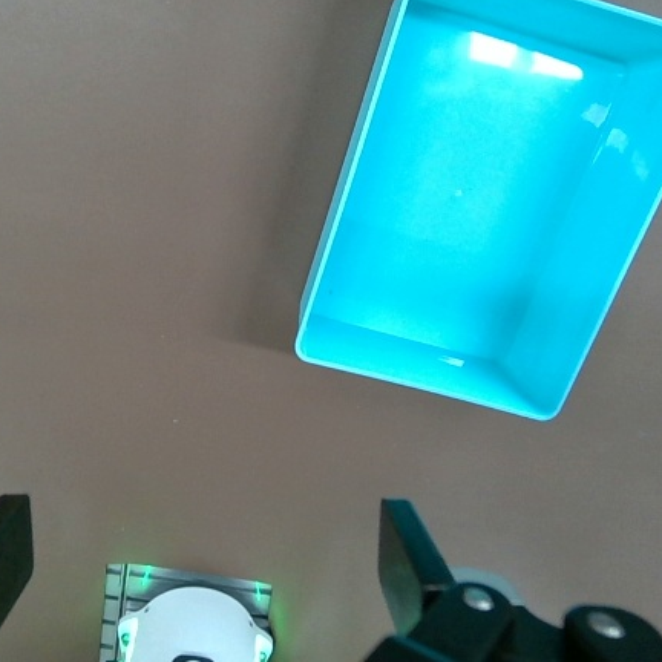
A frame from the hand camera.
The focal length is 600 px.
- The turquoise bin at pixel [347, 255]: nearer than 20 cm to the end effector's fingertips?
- Nope
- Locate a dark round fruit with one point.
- I don't see the dark round fruit anywhere in the frame.
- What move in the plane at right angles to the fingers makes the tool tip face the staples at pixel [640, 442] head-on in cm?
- The camera can't see the staples from here.
